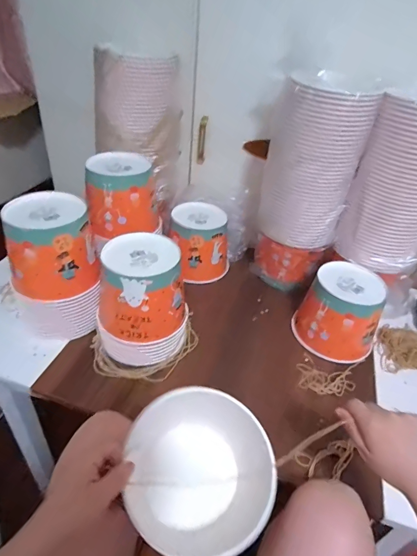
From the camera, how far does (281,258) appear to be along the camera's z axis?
2.632 feet

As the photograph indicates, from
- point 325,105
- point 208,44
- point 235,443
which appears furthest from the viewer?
point 208,44

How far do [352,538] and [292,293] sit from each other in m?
0.511

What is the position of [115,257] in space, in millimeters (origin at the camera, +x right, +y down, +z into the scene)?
(-154, -34, 592)

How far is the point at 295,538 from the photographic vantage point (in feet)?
1.385

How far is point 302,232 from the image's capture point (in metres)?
0.767

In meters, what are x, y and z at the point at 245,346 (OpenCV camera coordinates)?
(0.074, 0.137, 0.717)

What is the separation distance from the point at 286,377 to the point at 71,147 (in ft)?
3.506

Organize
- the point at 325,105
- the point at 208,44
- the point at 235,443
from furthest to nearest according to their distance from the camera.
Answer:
the point at 208,44 → the point at 325,105 → the point at 235,443

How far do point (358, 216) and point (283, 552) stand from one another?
22.22 inches

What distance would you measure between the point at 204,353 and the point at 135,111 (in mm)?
522

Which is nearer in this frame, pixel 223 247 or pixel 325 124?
pixel 325 124

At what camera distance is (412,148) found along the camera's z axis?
2.028 ft

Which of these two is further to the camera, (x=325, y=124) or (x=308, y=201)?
(x=308, y=201)

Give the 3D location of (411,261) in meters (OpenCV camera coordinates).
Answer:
(0.391, -0.031, 0.691)

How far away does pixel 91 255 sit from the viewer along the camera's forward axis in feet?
2.104

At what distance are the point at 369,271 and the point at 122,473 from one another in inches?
22.74

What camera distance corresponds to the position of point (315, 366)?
0.685m

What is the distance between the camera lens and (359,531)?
0.409m

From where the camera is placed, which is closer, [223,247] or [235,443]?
[235,443]

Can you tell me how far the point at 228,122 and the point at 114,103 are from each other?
29.0 cm

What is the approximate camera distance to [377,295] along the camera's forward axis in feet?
2.209

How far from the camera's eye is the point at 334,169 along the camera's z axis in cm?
69.2
